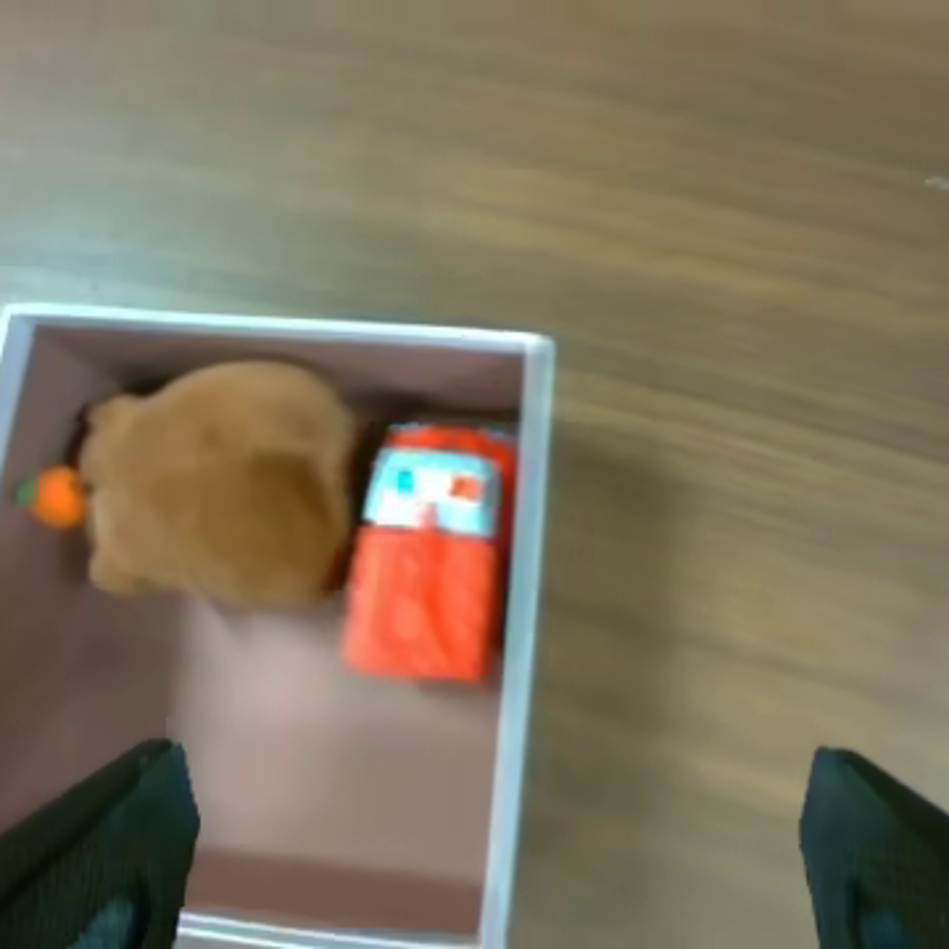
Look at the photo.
- Tell the distance of the fingers tips to the plush. Roughly is fine.
- 22 centimeters
